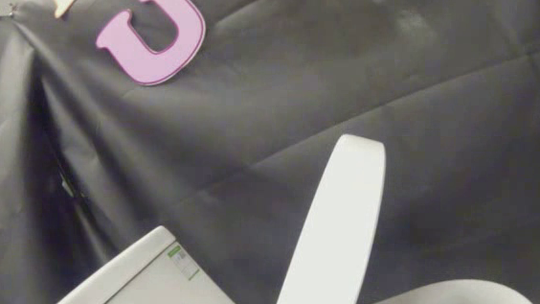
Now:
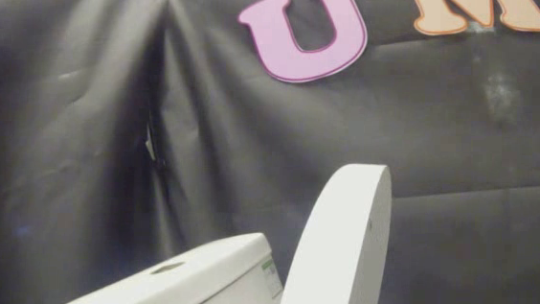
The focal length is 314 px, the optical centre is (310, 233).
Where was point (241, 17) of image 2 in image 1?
[98, 43]
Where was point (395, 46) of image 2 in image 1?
[232, 17]
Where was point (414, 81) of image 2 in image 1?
[257, 42]
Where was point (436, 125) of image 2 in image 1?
[291, 73]
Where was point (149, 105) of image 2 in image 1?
[53, 150]
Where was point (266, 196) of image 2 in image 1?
[178, 191]
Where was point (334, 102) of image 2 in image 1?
[198, 86]
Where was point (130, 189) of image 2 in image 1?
[60, 226]
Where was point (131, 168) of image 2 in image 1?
[55, 210]
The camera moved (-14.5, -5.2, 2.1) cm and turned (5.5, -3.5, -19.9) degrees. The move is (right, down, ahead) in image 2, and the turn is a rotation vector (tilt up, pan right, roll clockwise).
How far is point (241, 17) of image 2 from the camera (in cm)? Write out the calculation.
Same point in image 1: (98, 43)
Lens distortion: too large to triangulate
Depth ~ 66.9 cm
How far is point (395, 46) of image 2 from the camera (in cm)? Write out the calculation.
Same point in image 1: (232, 17)
Lens distortion: too large to triangulate
Depth ~ 56.7 cm
